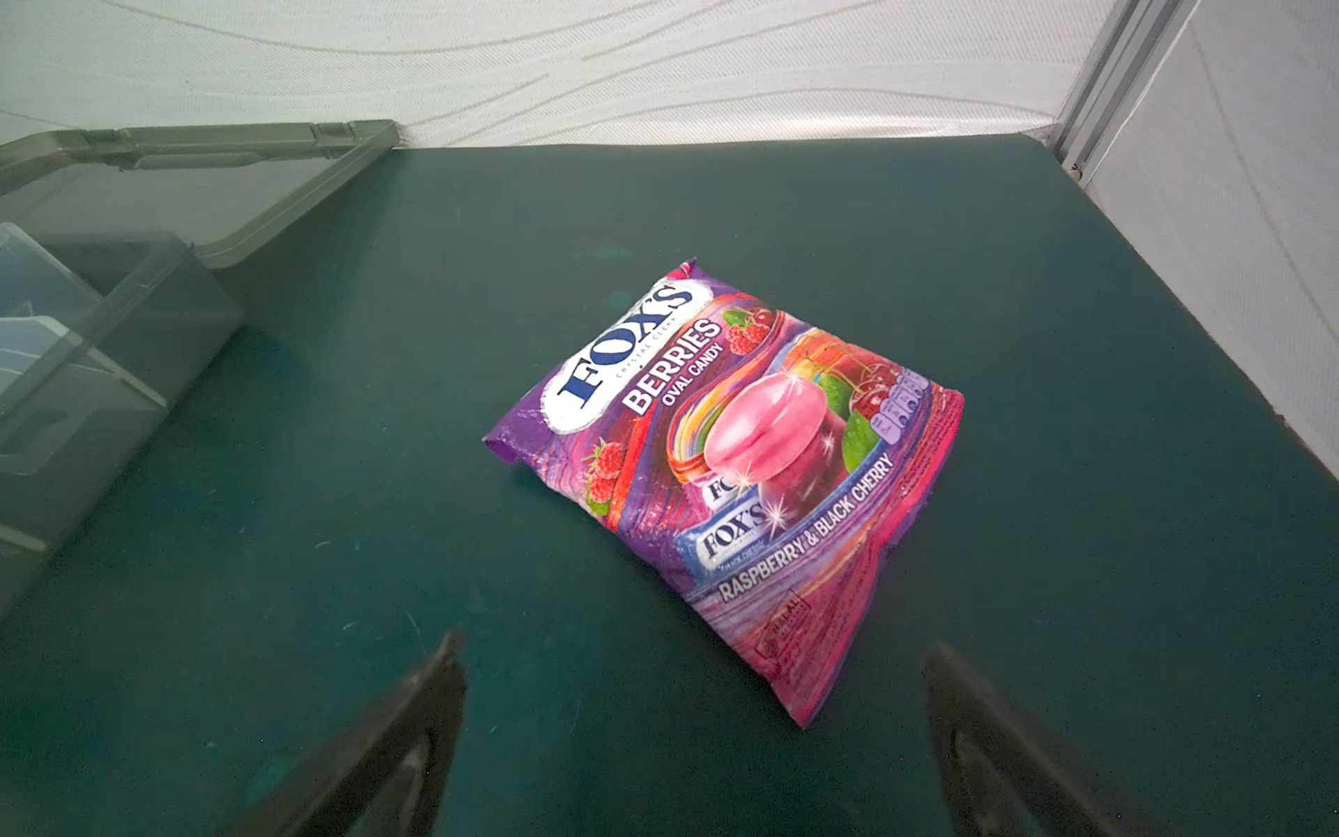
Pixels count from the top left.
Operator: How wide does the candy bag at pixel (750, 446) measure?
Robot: 13.8cm
